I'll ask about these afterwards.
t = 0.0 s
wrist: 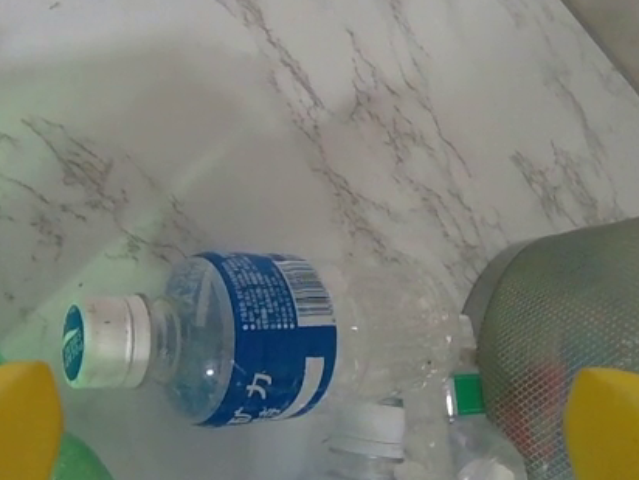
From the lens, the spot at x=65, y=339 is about two hundred three millimetres away.
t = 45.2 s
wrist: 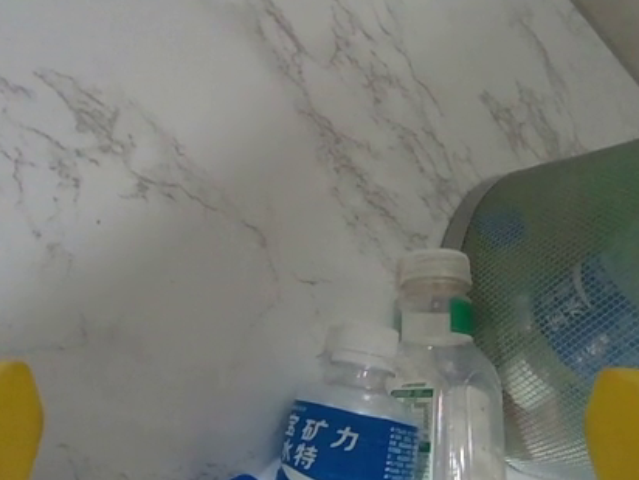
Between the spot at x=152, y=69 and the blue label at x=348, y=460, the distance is one hundred ninety-six millimetres.
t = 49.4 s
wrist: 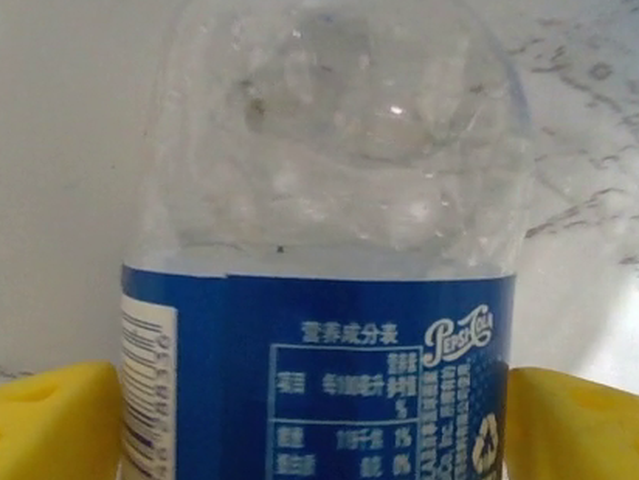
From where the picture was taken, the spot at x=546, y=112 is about one hundred thirty-two millimetres away.
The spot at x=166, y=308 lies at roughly seventy-five millimetres from the camera.
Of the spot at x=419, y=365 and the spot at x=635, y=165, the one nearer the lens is the spot at x=419, y=365.
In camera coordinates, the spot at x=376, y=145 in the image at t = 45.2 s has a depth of three hundred seventy-one millimetres.
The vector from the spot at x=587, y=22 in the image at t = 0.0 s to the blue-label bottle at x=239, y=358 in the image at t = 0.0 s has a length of four hundred seventy-three millimetres.
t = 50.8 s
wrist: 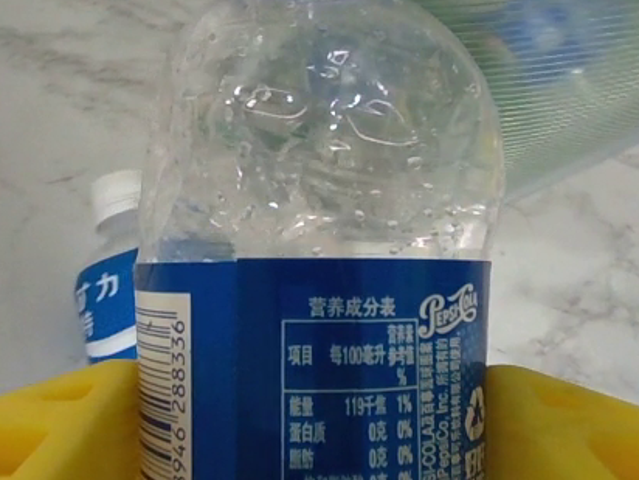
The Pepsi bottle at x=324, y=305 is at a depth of seventy-two millimetres.
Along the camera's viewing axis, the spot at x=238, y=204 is seventy-nine millimetres out.
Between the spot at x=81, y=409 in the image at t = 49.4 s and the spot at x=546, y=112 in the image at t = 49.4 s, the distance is one hundred eight millimetres.
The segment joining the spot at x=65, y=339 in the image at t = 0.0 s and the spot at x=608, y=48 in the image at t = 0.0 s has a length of five hundred twenty-four millimetres.
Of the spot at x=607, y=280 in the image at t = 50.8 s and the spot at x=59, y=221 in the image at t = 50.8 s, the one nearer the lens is the spot at x=59, y=221 in the image at t = 50.8 s.
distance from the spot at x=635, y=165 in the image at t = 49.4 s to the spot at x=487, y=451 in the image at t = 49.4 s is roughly eighty-eight millimetres
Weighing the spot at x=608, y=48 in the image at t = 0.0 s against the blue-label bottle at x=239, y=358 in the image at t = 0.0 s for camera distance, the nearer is the blue-label bottle at x=239, y=358 in the image at t = 0.0 s.
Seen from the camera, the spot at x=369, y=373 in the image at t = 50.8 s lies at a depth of seventy-two millimetres.
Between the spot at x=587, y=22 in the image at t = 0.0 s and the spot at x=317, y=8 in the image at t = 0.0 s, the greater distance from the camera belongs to the spot at x=587, y=22 in the image at t = 0.0 s.
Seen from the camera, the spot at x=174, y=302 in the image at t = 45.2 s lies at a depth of two hundred seventy-eight millimetres.
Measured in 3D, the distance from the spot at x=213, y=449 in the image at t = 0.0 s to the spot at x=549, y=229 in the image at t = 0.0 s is two hundred ninety-one millimetres.
